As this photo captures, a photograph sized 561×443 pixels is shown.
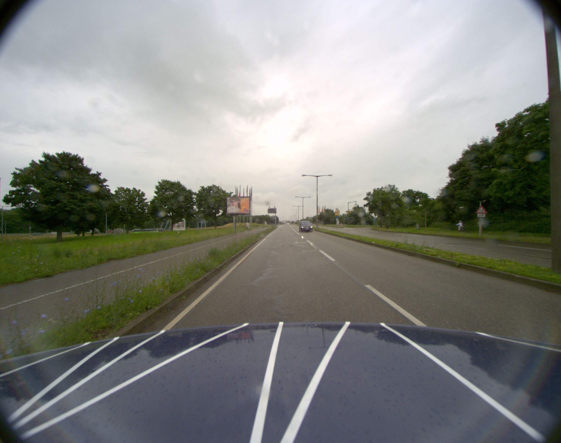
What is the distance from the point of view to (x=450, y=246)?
1241cm

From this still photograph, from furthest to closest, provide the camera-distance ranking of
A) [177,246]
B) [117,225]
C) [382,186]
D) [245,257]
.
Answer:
[117,225]
[382,186]
[177,246]
[245,257]

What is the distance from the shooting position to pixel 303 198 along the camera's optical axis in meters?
71.2

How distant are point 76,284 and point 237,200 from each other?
25837 millimetres

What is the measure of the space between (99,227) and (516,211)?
93172 millimetres

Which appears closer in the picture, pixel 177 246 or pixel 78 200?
pixel 177 246

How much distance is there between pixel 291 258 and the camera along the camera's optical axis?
9129mm

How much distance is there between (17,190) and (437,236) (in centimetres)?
5660

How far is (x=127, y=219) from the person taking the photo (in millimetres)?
49674

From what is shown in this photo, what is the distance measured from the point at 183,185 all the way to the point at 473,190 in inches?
2240

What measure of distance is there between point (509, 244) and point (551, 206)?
15588 millimetres

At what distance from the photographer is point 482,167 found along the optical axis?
24640 millimetres

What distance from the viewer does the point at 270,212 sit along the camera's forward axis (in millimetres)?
59023

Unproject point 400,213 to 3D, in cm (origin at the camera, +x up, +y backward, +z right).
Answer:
(224, -4503, 2725)

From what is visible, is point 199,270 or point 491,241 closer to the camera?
point 199,270

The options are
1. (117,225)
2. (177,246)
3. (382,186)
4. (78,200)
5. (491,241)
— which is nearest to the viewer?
(177,246)

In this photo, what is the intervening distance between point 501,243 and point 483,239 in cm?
160

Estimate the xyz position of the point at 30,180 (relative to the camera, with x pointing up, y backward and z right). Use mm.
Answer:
(6120, -28284, -36069)

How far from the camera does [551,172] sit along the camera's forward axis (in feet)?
14.6

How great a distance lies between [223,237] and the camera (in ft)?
64.8

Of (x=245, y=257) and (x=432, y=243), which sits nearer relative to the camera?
(x=245, y=257)

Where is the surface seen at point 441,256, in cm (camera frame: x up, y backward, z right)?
(-123, -737, 598)

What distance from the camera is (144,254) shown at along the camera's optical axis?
9282 mm
